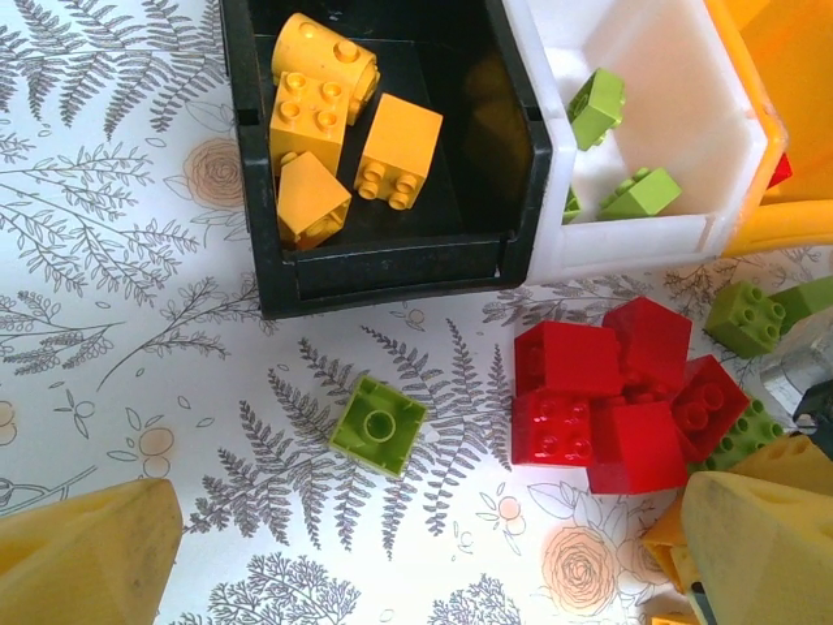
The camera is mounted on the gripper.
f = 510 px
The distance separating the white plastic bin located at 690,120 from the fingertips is 27 cm.
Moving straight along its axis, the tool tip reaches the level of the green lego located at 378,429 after 10 cm.
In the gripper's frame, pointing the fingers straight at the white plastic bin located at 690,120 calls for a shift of 14 cm right and 5 cm up.
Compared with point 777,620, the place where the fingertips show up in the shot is higher.
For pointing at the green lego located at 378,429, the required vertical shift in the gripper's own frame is down.
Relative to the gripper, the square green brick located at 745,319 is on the right.
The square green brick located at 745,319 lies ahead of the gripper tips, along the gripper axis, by 18 cm.
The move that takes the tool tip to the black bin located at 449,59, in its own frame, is 1 cm right, 8 cm up and 22 cm forward.
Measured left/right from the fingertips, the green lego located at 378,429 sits 2 cm left.
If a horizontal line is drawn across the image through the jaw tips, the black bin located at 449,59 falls above it.
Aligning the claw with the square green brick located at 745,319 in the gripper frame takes 18 cm right and 5 cm down.
